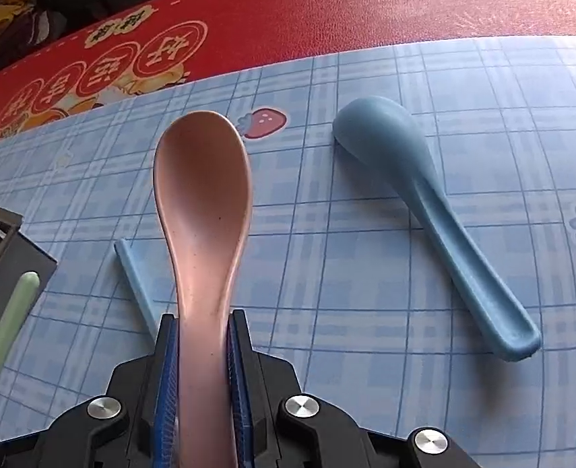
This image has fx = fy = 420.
> Estimate depth: the surface at 124,172. In cm, please.
24.2
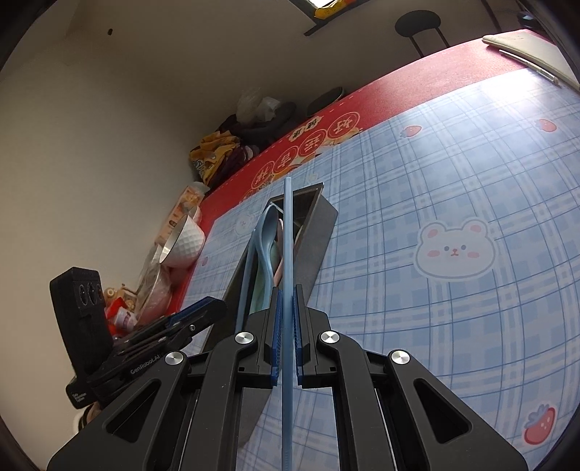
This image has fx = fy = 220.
> Estimate depth: the surface at 424,183. In cm, please.
17.6
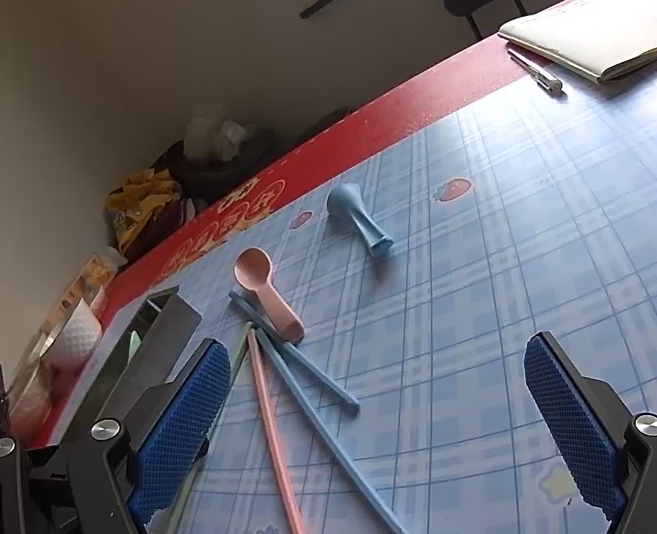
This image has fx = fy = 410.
> Estimate depth: the surface at 309,113. In cm, please.
131.5
